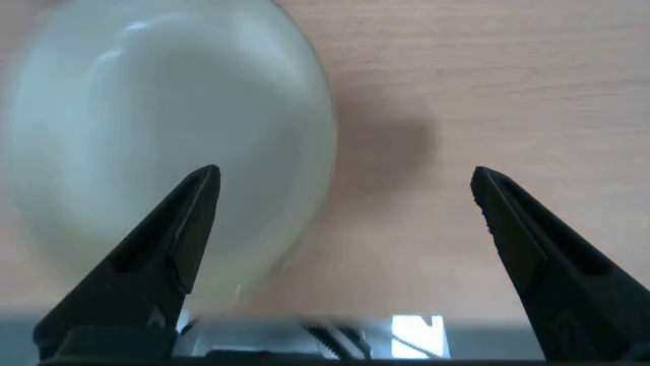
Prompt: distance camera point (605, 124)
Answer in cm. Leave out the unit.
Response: 17.0

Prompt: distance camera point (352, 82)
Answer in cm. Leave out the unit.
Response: 18.4

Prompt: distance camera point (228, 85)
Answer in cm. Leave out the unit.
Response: 18.5

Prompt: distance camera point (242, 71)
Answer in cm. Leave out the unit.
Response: 18.3

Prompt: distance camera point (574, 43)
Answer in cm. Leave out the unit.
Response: 17.4

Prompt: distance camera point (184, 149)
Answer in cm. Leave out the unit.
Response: 19.0

